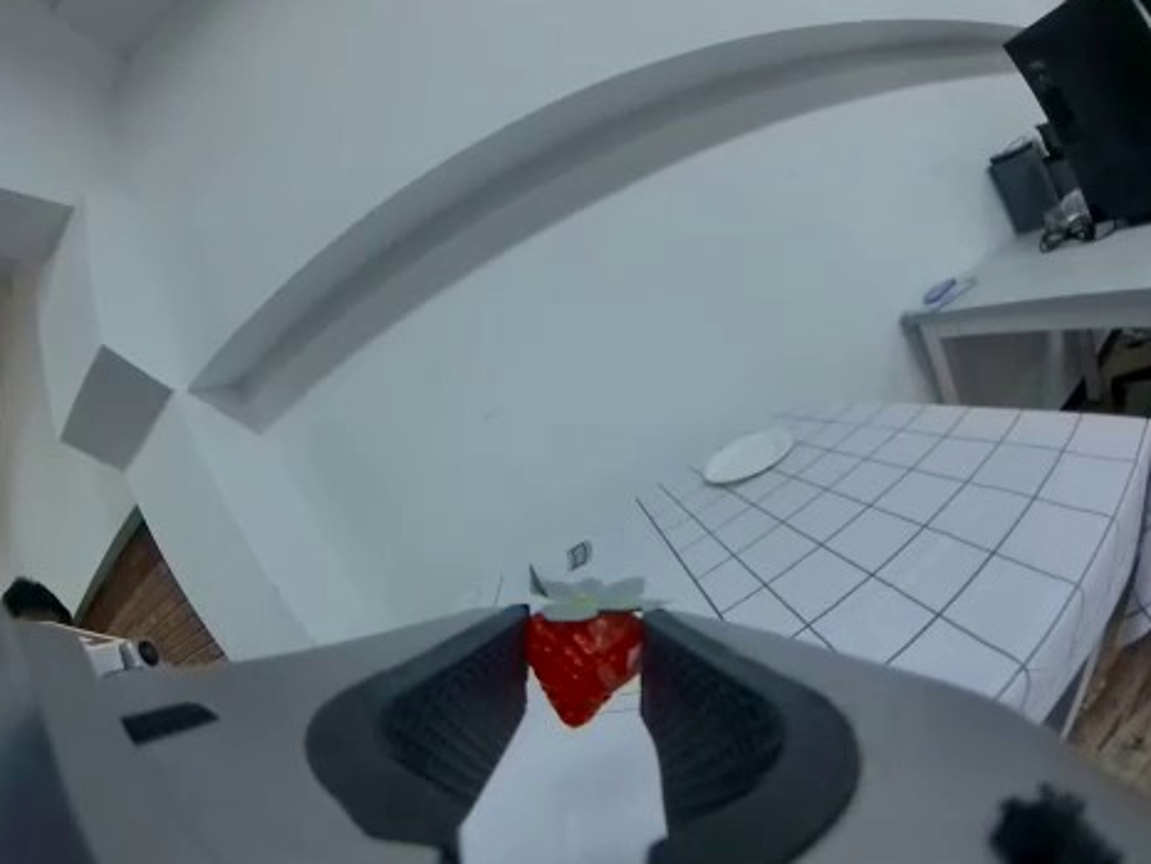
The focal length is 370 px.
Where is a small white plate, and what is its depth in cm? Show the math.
Pixel: (746, 456)
Edges: (703, 480), (794, 434)
Span in the image = √((794 − 703)² + (480 − 434)²) = 102 px
Real span ≈ 16.3 cm
Depth = focal length × real span ÷ span in the image = 370 × 16.3 ÷ 102 = 59.1 cm
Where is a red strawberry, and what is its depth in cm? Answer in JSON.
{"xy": [587, 659], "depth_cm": 9.7}
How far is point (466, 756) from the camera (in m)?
0.071
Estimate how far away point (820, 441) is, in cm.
48.7
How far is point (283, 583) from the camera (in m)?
0.628
